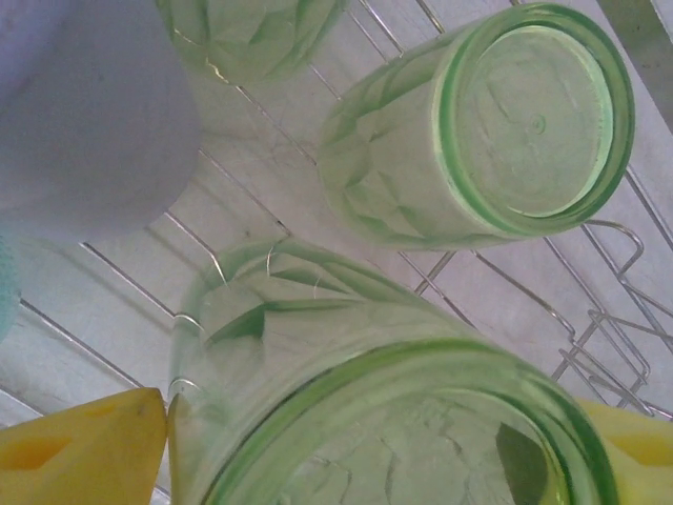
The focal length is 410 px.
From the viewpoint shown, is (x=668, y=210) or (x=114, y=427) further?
(x=668, y=210)

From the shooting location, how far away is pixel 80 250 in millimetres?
181

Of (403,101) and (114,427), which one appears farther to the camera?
(403,101)

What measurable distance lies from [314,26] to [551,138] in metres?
0.140

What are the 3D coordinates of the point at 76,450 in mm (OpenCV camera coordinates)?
(-40, 31, 65)

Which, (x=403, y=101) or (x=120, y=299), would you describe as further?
(x=120, y=299)

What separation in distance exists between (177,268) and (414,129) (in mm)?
133

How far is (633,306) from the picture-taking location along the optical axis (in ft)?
0.982

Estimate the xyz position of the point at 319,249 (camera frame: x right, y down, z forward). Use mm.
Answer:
(-6, -2, 215)

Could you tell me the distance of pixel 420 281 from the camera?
238 mm

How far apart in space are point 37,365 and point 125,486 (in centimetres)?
13.7

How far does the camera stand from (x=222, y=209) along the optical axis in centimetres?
19.9

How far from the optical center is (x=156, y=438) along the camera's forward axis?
8.9cm

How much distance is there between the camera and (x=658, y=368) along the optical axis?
12.36 inches

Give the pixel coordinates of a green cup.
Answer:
(346, 347)

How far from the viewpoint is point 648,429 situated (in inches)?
2.75

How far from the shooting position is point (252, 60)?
0.196m

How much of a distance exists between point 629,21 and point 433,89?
26.6 centimetres
